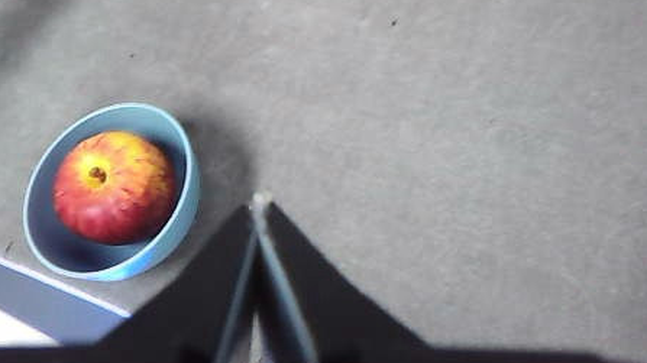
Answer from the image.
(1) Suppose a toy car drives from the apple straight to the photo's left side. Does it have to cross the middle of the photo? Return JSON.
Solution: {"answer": "no"}
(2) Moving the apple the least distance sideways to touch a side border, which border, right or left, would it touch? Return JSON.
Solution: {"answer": "left"}
